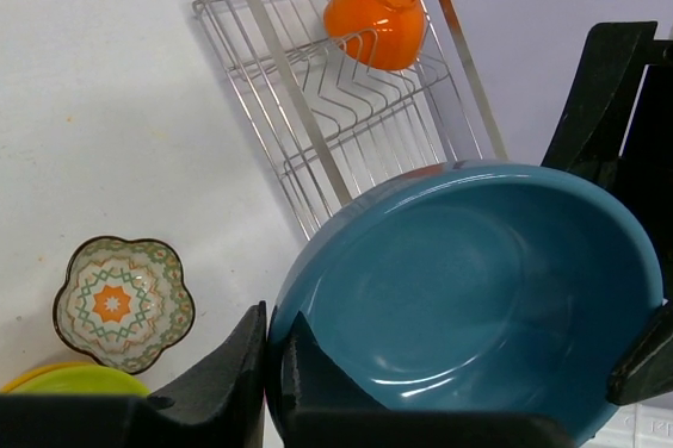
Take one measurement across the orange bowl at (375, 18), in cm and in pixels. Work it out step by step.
Real size ≈ 11.0 cm
Edge pixels: (323, 22), (425, 22)
Size in the image = 425 − 323 = 102 px
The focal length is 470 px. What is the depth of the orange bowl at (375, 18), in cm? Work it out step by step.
Depth = focal length × real size ÷ size in the image = 470 × 11.0 ÷ 102 = 50.7 cm
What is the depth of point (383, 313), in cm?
16.4
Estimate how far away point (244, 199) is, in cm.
44.8
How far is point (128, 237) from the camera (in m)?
0.371
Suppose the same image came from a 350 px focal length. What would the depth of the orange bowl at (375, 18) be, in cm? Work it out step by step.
Depth = focal length × real size ÷ size in the image = 350 × 11.0 ÷ 102 = 37.7 cm
